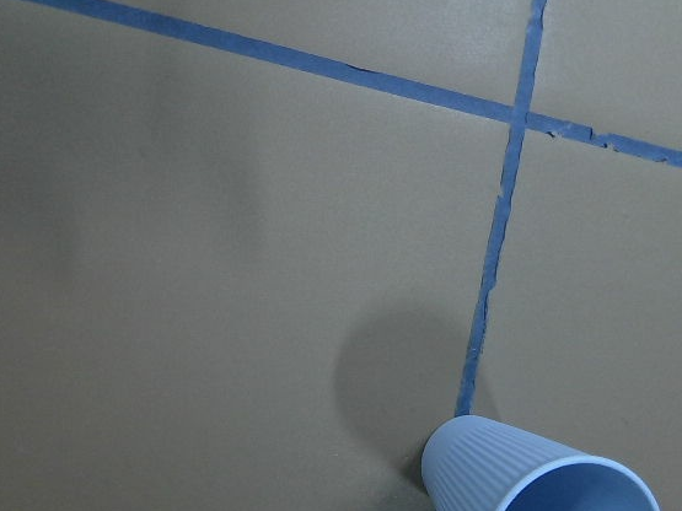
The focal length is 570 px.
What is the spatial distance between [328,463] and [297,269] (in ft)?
0.362

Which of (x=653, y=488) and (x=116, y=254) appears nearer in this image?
(x=116, y=254)

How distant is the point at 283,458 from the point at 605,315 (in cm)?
21.1

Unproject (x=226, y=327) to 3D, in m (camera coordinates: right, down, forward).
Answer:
(-0.061, 0.039, 0.306)

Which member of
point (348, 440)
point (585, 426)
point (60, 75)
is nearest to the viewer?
point (60, 75)

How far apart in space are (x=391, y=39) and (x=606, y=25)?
0.444 feet

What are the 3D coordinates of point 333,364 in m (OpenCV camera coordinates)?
(-0.004, 0.061, 0.317)

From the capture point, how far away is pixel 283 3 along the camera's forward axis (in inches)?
12.23

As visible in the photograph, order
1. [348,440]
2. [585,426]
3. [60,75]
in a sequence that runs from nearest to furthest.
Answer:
[60,75] → [348,440] → [585,426]

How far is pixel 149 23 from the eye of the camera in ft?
0.979

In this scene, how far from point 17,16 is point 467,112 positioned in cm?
23.9

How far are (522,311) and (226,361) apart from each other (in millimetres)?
174

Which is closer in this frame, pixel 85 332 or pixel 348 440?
pixel 85 332

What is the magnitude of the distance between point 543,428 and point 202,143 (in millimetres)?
257

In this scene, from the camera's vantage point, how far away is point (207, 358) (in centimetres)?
30.4

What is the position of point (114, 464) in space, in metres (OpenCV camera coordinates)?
(-0.118, 0.109, 0.296)

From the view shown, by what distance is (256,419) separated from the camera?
1.014 feet

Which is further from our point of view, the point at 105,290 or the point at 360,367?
the point at 360,367

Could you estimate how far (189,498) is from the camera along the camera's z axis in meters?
0.303

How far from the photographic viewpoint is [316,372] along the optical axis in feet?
1.034

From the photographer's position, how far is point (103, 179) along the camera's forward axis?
294 millimetres

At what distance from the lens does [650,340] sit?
1.159ft

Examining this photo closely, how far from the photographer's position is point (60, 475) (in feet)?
0.954
